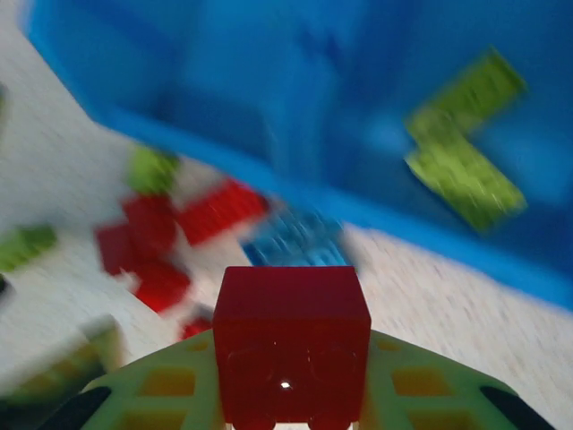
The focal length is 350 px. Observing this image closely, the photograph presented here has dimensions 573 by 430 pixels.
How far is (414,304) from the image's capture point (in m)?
0.234

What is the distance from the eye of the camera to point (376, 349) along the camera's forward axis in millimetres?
78

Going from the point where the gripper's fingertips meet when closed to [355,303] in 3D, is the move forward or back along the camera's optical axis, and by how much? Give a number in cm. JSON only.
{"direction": "back", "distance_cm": 2.0}

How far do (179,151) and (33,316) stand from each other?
9.61 inches

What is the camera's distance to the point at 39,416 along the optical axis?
0.415ft

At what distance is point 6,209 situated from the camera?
33.3cm

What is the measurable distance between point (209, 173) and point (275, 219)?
0.244 feet

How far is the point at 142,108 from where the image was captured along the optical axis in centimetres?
25.3

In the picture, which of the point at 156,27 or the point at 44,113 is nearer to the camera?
the point at 156,27

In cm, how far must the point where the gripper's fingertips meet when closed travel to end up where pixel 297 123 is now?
8.5

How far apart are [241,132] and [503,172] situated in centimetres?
17.8

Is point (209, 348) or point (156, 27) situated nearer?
point (209, 348)

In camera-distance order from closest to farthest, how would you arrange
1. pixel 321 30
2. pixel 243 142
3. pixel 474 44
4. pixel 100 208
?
pixel 321 30, pixel 474 44, pixel 243 142, pixel 100 208

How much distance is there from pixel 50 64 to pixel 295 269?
19.6 cm

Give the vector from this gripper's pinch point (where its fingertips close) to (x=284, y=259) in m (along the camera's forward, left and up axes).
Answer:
(0.138, 0.004, 0.008)

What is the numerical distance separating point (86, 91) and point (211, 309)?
0.174m

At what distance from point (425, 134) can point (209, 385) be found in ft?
0.658

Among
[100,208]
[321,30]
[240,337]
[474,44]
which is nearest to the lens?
[240,337]

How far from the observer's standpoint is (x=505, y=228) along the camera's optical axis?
0.216 metres

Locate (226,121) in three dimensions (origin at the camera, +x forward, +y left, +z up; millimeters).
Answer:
(264, 46, 73)

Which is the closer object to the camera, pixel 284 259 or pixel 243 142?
pixel 284 259

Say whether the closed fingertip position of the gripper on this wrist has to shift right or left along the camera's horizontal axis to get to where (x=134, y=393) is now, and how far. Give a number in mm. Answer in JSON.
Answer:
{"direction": "left", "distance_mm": 28}

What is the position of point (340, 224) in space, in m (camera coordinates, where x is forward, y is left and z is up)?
(0.225, -0.034, -0.004)

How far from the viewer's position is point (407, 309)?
0.774ft

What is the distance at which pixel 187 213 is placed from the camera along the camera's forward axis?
25.8 centimetres

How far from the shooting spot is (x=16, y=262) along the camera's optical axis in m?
0.305

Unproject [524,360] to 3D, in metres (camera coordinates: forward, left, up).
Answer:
(0.217, -0.148, -0.089)
